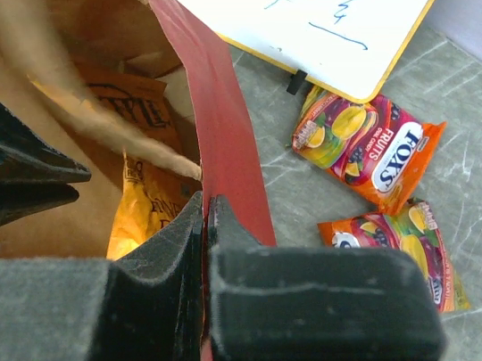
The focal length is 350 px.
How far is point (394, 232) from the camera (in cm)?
39.3
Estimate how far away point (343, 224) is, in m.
0.406
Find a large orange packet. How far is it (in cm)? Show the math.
Pixel: (371, 143)
Endpoints: (299, 117), (423, 172)
Size in the image = √((423 − 299)² + (172 − 117)²) = 136 px
Physical size ≈ 15.8 cm
Distance from the camera = focal length × physical size ÷ size in the image = 350 × 15.8 ÷ 136 = 40.7 cm
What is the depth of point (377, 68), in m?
0.417
